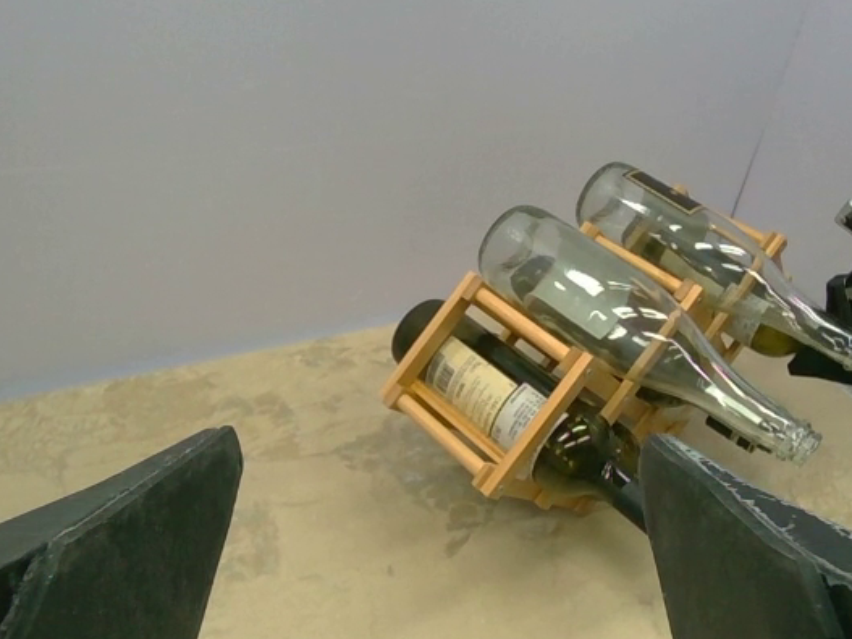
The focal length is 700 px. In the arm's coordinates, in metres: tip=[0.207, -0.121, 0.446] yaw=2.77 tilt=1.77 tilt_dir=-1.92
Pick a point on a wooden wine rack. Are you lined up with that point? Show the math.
Wooden wine rack: at (500, 468)
Where the gripper would land if lowered straight down: below the image
Offset right in the image: about 0.056 m
Offset up in the image: about 0.232 m
Image right, in the arm's axes = (cos(yaw), sin(yaw)) = (cos(2.77), sin(2.77)) = (-0.932, 0.363)
Image up, in the arm's axes = (-sin(yaw), cos(yaw)) = (-0.363, -0.932)
Move = offset right * image right + offset up * image up = 0.056 * (-0.932, 0.363) + 0.232 * (-0.363, -0.932) = (-0.136, -0.196) m
Goal = tip + move = (0.207, -0.121) + (-0.136, -0.196) = (0.071, -0.317) m
Length of the move = sqrt((-0.136)^2 + (-0.196)^2) = 0.239 m
Lined up (within 0.02 m)? 0.239 >= 0.02, so no
